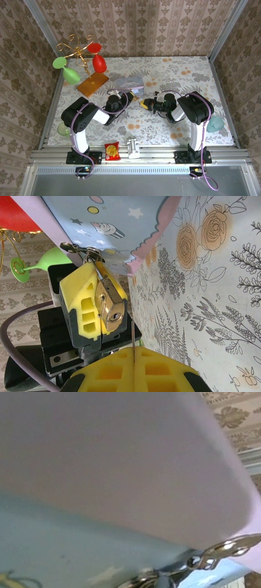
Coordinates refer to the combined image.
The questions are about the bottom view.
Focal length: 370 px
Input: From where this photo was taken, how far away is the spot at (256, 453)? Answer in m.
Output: 0.774
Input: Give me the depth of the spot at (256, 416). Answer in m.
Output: 0.679
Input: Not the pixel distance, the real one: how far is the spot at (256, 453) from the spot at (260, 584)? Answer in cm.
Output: 27.3
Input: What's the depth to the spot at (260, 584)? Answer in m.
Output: 0.690
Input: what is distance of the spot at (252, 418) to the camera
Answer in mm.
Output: 682
